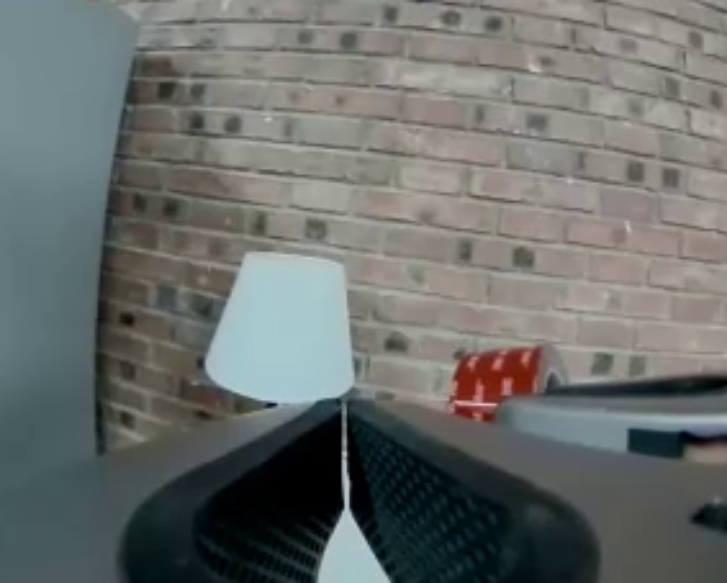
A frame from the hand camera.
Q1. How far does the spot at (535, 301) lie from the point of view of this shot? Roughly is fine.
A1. around 66 cm

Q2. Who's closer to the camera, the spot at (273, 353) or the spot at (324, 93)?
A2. the spot at (273, 353)

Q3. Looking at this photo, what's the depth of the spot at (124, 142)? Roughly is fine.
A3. around 67 cm

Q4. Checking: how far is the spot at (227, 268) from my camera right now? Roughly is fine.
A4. around 69 cm

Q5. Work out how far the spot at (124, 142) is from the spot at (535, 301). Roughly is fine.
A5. around 84 cm

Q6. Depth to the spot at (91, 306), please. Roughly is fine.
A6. around 64 cm

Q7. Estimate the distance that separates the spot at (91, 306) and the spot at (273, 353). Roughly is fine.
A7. around 42 cm

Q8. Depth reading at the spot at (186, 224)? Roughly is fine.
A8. around 68 cm

